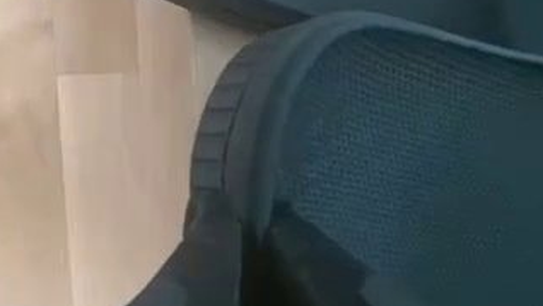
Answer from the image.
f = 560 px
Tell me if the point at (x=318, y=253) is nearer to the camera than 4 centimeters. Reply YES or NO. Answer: NO
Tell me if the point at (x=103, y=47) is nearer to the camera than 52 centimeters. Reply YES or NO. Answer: YES
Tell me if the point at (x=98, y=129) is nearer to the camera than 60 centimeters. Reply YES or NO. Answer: YES
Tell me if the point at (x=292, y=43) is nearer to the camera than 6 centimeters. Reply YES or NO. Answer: NO
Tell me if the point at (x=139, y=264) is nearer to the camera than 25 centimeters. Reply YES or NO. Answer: NO
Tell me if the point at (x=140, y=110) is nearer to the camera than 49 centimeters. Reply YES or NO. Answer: YES
